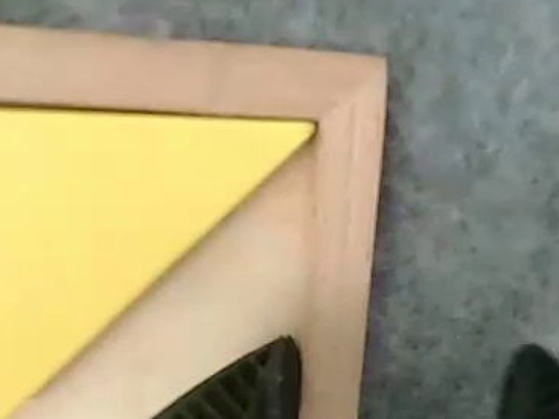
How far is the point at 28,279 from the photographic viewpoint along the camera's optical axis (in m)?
0.108

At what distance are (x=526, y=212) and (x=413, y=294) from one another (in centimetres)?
2.4

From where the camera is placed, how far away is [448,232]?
0.115 metres

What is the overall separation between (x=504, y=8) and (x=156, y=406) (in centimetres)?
8.7

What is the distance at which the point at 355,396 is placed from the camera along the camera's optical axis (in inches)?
4.48

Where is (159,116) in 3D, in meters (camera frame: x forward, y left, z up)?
(0.100, 0.017, 0.013)

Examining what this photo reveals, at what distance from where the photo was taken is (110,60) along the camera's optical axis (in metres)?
0.098

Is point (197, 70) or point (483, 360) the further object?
point (483, 360)

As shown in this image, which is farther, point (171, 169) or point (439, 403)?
point (439, 403)

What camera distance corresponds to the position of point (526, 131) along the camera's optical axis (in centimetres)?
11.1

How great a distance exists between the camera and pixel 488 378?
4.82 inches

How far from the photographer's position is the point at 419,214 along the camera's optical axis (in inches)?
4.48

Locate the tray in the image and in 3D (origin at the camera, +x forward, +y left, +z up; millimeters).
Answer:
(343,270), at (107, -10, -10)

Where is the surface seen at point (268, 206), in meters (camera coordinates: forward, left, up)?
(0.110, 0.002, 0.000)

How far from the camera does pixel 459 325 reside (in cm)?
12.0

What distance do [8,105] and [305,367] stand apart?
0.061 metres
